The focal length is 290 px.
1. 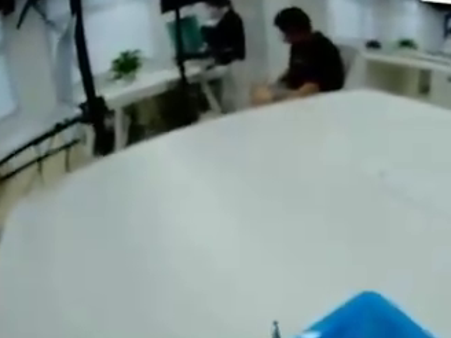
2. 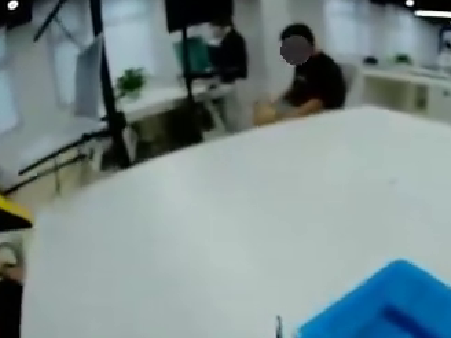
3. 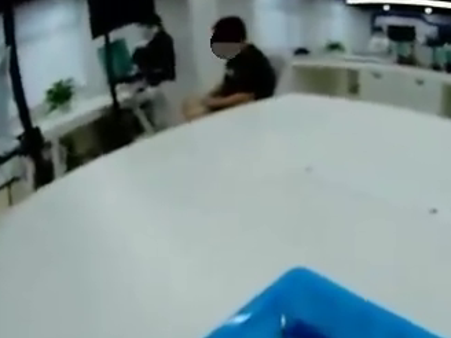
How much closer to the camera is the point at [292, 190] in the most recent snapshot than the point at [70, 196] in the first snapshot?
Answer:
4.5 inches
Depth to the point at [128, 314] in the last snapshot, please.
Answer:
9.3 inches
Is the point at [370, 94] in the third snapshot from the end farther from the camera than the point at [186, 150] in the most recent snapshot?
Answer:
yes
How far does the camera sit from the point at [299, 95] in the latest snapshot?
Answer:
39.9 inches
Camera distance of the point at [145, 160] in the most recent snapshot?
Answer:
23.8 inches
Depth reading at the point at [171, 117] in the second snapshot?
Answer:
97.9 inches
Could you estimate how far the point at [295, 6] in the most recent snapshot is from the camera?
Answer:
188.5 inches
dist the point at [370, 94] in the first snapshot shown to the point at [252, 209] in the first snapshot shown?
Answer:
28.9 inches
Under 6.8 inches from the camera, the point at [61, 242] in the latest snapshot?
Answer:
no
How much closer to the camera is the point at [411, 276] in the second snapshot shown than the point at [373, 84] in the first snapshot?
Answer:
107.1 inches
